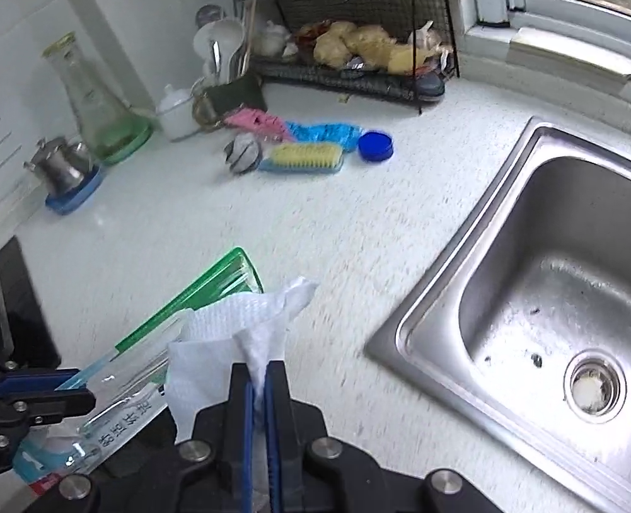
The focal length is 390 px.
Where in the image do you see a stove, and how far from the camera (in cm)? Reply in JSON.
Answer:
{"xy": [14, 299], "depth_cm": 43.8}

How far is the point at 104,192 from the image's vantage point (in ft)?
1.872

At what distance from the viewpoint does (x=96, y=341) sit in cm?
35.9

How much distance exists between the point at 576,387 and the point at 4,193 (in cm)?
101.2

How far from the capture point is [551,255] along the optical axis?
1.618 ft

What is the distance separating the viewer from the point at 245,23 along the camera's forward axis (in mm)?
524

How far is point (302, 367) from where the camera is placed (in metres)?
0.296

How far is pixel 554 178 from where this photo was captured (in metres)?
0.408

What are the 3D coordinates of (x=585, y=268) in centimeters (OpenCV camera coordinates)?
(40.5, 1.3, 46.8)

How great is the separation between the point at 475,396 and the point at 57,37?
831mm

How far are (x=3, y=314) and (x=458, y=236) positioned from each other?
23.56 inches

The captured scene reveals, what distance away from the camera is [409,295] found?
0.314 meters

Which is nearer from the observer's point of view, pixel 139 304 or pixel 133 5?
pixel 139 304

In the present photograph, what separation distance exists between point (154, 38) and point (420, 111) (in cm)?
45.7

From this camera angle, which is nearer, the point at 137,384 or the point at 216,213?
the point at 137,384

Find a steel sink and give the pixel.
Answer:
(600,324)

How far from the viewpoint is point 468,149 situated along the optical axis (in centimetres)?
42.3

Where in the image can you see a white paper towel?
(234, 343)

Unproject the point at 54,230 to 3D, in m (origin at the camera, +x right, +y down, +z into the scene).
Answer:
(-0.439, -0.049, 0.541)

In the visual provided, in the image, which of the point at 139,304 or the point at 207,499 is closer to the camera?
the point at 207,499
